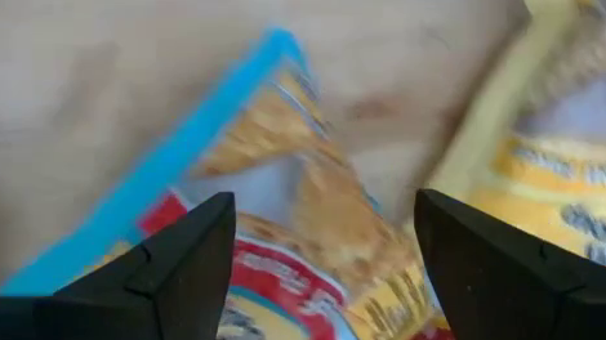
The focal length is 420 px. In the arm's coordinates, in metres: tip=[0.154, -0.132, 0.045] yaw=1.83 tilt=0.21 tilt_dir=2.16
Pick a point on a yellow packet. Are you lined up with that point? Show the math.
Yellow packet: at (570, 157)
Going straight down, the gripper lands at: (304, 176)
Offset right in the image ≈ 0.101 m
Offset up in the image ≈ -0.003 m
Image right, in the arm's axes = (cos(yaw), sin(yaw)) = (cos(1.83), sin(1.83)) = (-0.256, 0.967)
Image up, in the arm's axes = (-sin(yaw), cos(yaw)) = (-0.967, -0.256)
Move = offset right · image right + offset up · image up = 0.101 · (-0.256, 0.967) + (-0.003) · (-0.967, -0.256) = (-0.023, 0.098) m
New position = tip + move = (0.154, -0.132) + (-0.023, 0.098) = (0.131, -0.034) m
Length of the move = √((-0.023)² + 0.098²) = 0.101 m
Lined up (within 0.02 m)? 0.101 ≥ 0.02, so no
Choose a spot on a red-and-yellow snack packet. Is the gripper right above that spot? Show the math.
Red-and-yellow snack packet: at (293, 231)
Going straight down, the gripper lands at: (304, 176)
Offset right in the image ≈ -0.004 m
Offset up in the image ≈ -0.016 m
Image right, in the arm's axes = (cos(yaw), sin(yaw)) = (cos(1.83), sin(1.83)) = (-0.256, 0.967)
Image up, in the arm's axes = (-sin(yaw), cos(yaw)) = (-0.967, -0.256)
Move = offset right · image right + offset up · image up = -0.004 · (-0.256, 0.967) + (-0.016) · (-0.967, -0.256) = (0.016, 0.000) m
New position = tip + move = (0.154, -0.132) + (0.016, 0.000) = (0.170, -0.132) m
Length of the move = √(0.016² + 0.000²) = 0.016 m
Lined up (within 0.02 m)? 0.016 < 0.02, so yes
